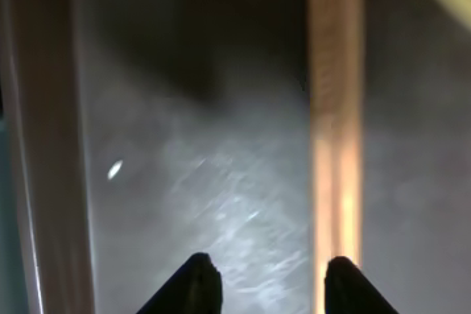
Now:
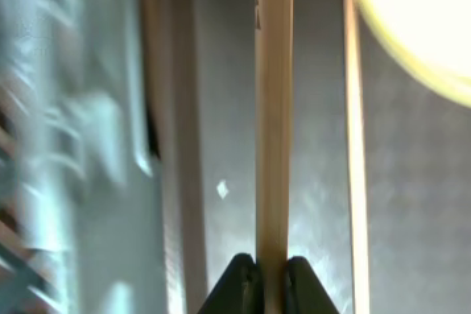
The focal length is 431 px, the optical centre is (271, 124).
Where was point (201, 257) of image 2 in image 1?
[84, 263]
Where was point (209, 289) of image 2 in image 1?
[96, 307]
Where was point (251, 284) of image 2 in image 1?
on the gripper
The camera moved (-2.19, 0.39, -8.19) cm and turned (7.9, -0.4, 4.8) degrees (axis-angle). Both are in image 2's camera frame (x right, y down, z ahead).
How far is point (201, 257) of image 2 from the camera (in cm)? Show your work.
In image 1: (84, 263)
Lens distortion: small
With the camera's turn undone = (84, 263) rotated by (-7.9, 0.4, -4.8) degrees = (92, 348)
Shift in x = 92 − 201 = -109 px
Pixels from centre = 92 − 271 = -179 px
Depth = (focal length × move right − pixels from centre × move ahead) / shift = (431 × (-2.19) − (-179) × (-8.19)) / (-109) = (-943.89 − 1466.01) / (-109) = -2409.9 / (-109) = 22.1 cm
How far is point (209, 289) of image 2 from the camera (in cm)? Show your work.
In image 1: (96, 307)
Lens distortion: small
With the camera's turn undone = (96, 307) rotated by (-7.9, 0.4, -4.8) degrees = (106, 397)
Shift in y = 397 − 289 = 108 px
Pixels from centre = 397 − 124 = 273 px
Depth = (focal length × move down − pixels from centre × move ahead) / shift = (431 × 0.39 − 273 × (-8.19)) / 108 = (168.09 − (-2235.87)) / 108 = 2403.96 / 108 = 22.3 cm
